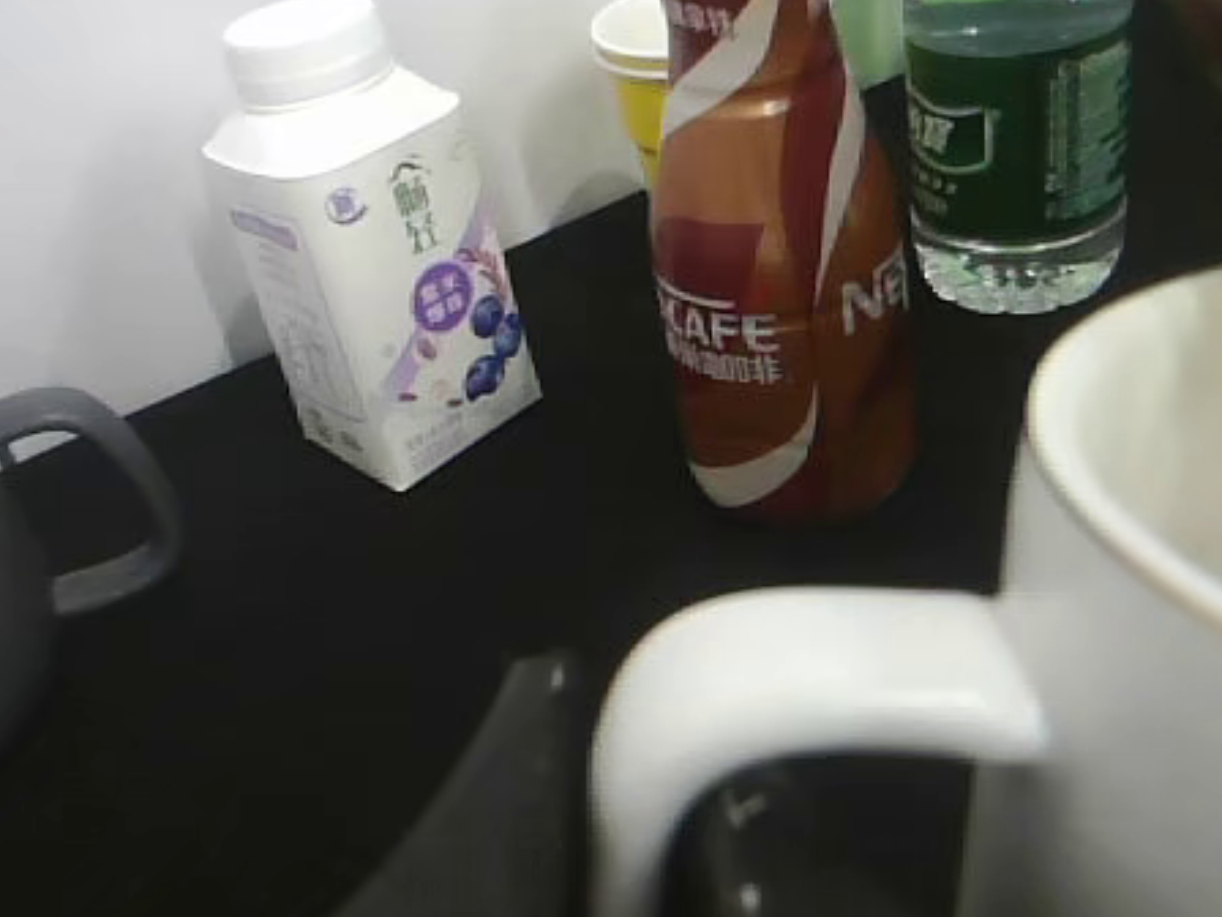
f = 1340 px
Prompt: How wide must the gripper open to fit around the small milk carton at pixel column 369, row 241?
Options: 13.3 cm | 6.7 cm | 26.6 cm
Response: 6.7 cm

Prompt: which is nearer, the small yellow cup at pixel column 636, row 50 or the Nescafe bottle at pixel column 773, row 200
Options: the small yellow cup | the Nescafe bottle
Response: the Nescafe bottle

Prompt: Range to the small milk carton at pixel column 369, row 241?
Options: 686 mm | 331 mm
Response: 331 mm

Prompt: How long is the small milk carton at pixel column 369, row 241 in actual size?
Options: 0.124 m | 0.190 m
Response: 0.124 m

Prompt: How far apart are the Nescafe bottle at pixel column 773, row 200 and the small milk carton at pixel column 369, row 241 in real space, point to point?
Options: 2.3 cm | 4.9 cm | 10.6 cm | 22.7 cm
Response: 10.6 cm

